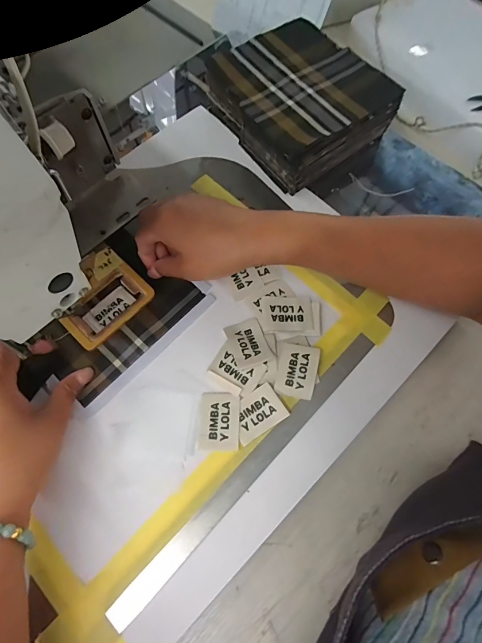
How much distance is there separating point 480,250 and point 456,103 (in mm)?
263

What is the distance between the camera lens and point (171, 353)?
0.329 meters

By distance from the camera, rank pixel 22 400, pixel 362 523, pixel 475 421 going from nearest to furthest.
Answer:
pixel 22 400 → pixel 362 523 → pixel 475 421

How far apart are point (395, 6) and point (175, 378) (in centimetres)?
57.2

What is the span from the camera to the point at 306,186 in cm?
39.7

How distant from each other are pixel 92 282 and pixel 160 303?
0.218ft

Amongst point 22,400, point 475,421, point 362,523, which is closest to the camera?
point 22,400

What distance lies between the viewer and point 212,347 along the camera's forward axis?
33.1 centimetres

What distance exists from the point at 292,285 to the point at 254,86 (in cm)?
22.5

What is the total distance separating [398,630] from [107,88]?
0.605 metres

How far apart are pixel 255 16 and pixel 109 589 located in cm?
67.0

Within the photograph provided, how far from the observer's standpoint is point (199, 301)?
35.0 cm

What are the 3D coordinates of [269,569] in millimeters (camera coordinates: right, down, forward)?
(24, 205, 291)

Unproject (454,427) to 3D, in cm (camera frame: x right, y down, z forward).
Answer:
(20.1, 10.0, 33.1)

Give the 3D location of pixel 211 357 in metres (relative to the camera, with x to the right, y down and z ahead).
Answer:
(-0.028, 0.033, 0.327)

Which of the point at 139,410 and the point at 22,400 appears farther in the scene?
the point at 139,410

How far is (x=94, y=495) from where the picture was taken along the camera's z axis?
0.290 metres

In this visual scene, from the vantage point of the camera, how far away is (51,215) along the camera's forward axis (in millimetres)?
191

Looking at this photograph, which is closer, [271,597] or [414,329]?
[271,597]

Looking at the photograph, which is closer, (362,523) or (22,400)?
(22,400)

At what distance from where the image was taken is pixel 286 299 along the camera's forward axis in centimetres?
34.7

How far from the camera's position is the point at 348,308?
347 millimetres

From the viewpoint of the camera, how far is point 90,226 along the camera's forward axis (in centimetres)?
34.6
